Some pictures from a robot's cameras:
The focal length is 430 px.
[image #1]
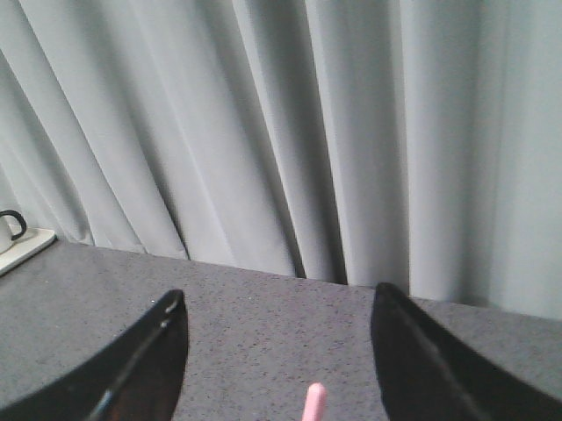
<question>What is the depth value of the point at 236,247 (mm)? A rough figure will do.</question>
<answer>around 643 mm</answer>
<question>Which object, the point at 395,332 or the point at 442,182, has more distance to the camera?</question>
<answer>the point at 442,182</answer>
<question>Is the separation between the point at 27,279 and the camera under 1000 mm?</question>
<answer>yes</answer>
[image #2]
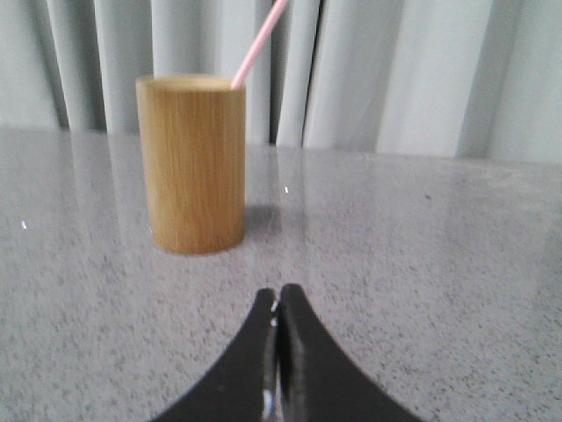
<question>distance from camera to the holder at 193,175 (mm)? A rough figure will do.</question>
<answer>around 320 mm</answer>
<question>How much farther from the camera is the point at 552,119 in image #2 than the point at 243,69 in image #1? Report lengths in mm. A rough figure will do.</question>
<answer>119 mm</answer>
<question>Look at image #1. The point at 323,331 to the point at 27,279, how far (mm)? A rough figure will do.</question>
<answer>around 556 mm</answer>
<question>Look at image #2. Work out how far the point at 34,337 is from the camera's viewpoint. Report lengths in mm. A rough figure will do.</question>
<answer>around 251 mm</answer>
